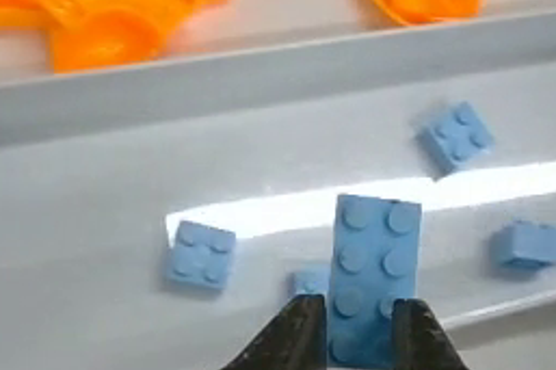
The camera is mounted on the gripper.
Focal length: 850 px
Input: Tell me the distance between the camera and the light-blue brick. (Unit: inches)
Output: 6.1 in
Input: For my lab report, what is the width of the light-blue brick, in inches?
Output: 0.6 in
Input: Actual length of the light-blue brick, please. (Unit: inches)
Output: 1.2 in
